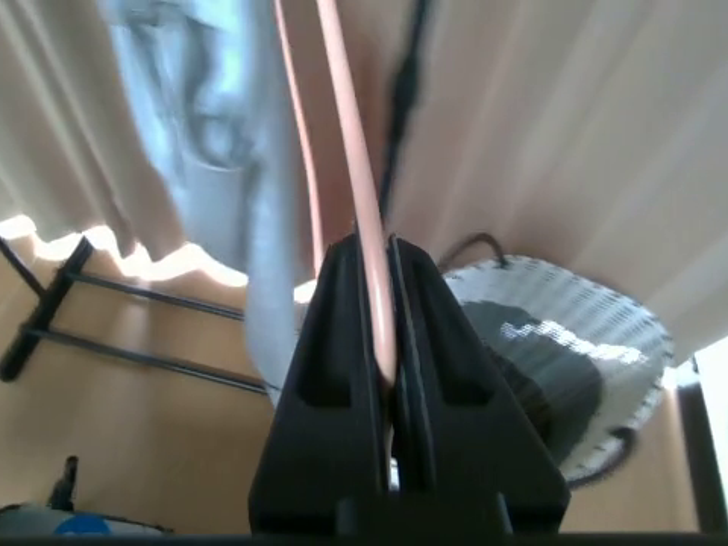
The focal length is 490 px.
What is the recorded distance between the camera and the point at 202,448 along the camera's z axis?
1005 millimetres

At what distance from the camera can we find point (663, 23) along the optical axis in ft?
1.987

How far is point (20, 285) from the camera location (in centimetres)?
111.8

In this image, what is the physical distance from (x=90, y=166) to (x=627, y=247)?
106.5cm

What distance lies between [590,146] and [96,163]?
0.917m

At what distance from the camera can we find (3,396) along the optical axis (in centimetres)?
100.5

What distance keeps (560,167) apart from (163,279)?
90.4 cm

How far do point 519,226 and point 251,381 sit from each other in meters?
0.650

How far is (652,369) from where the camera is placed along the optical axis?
787 millimetres

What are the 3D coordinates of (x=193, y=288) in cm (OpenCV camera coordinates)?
(-41.2, 3.9, 117.8)

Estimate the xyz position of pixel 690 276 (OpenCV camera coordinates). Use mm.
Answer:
(618, 7, 962)

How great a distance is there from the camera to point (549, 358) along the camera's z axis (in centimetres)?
95.8

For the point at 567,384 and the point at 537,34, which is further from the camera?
the point at 567,384

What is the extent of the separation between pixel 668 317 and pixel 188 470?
105.0 cm

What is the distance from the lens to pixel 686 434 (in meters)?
1.102

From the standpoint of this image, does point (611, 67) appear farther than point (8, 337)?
No

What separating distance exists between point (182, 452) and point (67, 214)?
644mm

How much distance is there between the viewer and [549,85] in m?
0.691

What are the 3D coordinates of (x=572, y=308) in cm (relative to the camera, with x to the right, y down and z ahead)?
(35.9, 6.2, 87.2)

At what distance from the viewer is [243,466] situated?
0.997 metres
